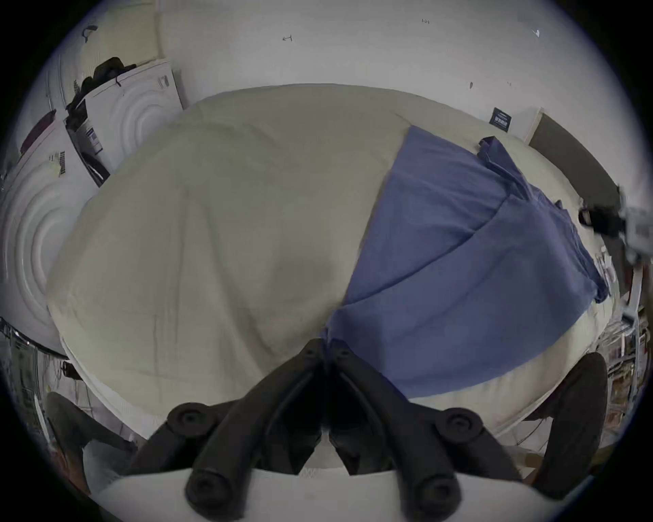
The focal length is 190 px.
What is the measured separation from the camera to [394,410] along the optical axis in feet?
0.171
